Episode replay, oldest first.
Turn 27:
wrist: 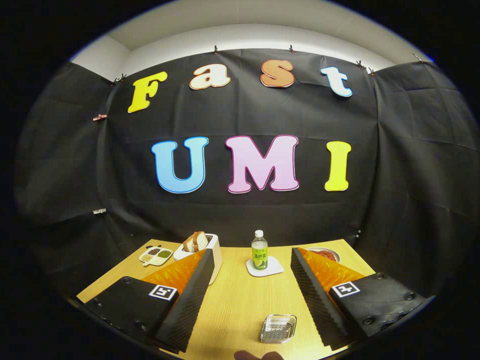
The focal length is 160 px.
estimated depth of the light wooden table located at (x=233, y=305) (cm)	37.0
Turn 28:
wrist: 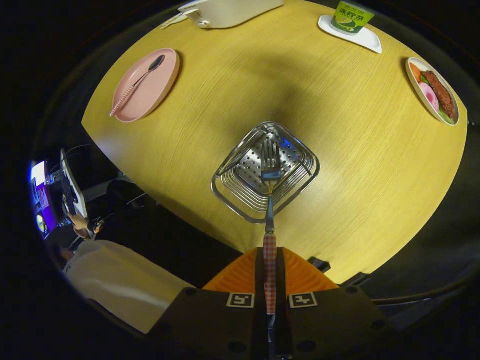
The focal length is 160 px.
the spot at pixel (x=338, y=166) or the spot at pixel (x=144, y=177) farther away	spot at pixel (x=144, y=177)
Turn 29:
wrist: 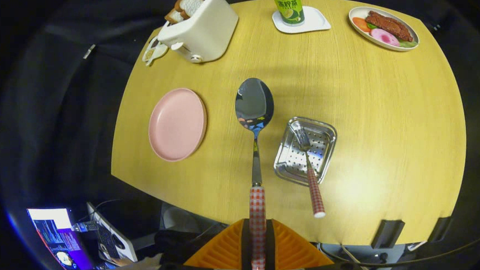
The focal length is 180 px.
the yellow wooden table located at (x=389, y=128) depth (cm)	25.5
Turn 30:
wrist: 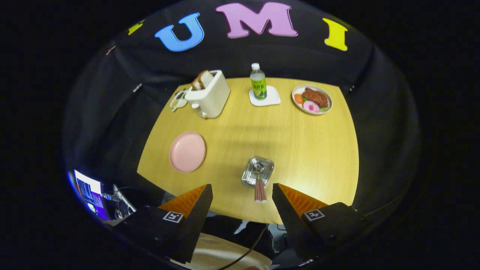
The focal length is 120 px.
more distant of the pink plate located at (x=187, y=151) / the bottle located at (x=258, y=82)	pink plate
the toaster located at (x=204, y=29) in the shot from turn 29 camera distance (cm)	33.7
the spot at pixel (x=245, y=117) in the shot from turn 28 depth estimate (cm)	23.4
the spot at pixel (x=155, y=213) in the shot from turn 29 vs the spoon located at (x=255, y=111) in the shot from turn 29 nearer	spoon located at (x=255, y=111) in the shot from turn 29
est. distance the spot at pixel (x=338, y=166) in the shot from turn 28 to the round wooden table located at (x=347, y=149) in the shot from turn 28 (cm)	3.3
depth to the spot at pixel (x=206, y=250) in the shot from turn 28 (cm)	31.3
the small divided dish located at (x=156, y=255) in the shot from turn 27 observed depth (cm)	67.2
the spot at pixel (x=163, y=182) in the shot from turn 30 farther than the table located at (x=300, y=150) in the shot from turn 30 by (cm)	8.3
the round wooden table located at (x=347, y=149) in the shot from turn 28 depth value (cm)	20.0
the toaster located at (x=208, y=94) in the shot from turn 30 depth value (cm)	43.5
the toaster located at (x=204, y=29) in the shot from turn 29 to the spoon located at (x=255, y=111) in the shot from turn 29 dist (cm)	31.5
